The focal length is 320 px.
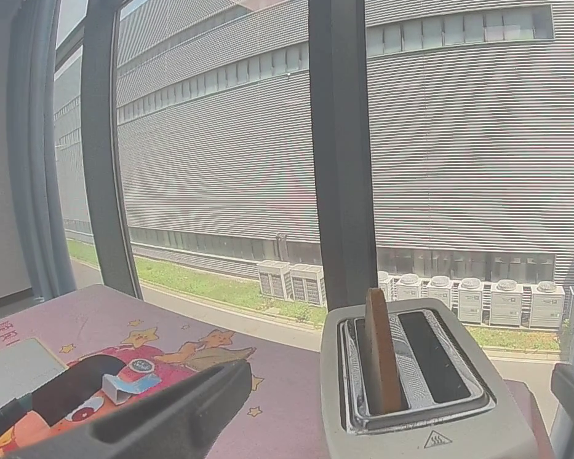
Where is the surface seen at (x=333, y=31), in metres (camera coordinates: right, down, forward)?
(0.080, -0.453, 0.658)

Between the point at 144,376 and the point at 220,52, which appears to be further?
the point at 220,52

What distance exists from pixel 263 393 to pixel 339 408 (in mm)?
288

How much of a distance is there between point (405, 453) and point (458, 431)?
0.108ft

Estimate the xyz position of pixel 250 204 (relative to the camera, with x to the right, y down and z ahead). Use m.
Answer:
(-0.121, -0.081, 1.079)

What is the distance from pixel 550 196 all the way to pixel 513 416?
1.972ft

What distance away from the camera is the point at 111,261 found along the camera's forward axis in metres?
1.678

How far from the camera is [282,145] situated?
934 millimetres

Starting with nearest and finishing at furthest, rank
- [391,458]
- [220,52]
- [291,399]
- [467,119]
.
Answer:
[391,458]
[291,399]
[467,119]
[220,52]

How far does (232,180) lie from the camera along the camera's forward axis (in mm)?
1110

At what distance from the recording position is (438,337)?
236 mm

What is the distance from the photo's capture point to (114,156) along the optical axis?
162.0cm

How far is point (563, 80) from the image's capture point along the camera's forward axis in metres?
0.444

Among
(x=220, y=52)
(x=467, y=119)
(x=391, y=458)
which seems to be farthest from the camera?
(x=220, y=52)

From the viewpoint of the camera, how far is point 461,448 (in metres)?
0.132

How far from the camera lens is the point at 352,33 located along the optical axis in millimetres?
681

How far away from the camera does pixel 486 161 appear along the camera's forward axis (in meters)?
0.596

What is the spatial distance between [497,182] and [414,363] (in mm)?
563

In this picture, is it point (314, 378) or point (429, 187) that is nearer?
point (314, 378)

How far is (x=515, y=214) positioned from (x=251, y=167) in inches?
30.82

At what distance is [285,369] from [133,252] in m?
1.480

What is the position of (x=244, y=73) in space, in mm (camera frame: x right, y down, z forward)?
(-158, -489, 988)

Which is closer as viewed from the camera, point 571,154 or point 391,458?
point 391,458
